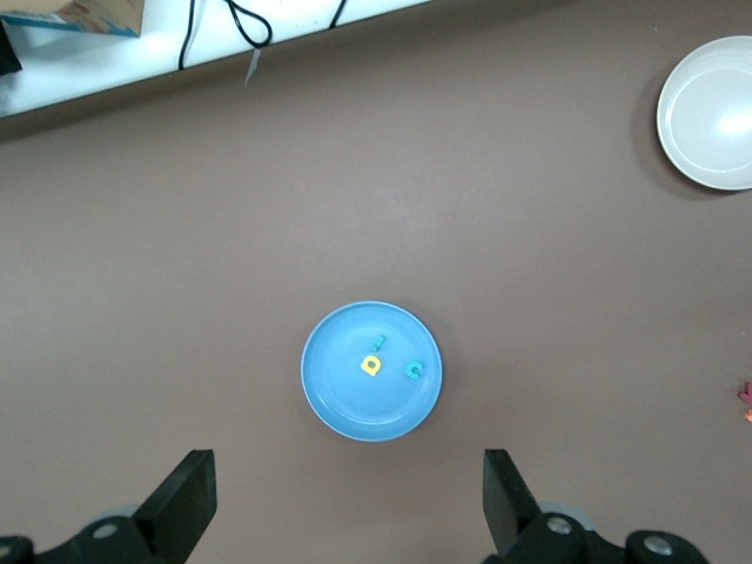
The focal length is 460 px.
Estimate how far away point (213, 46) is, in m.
0.615
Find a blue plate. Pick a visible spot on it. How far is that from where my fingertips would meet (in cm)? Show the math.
Where the fingertips would meet: pixel (351, 459), depth ~ 16.4 cm
Blue plate: pixel (371, 358), depth ~ 65.1 cm
Forward = object depth - fingertip depth = 65.1 - 16.4 = 48.7 cm
Right of the fingertips ~ -0.1 cm
Down from the fingertips ~ 4.0 cm
Straight-line distance = sqrt(forward**2 + right**2 + down**2) = sqrt(48.7**2 + (-0.1)**2 + 4.0**2) = 48.9 cm
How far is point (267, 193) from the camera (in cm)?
66.3
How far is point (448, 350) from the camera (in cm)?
65.1
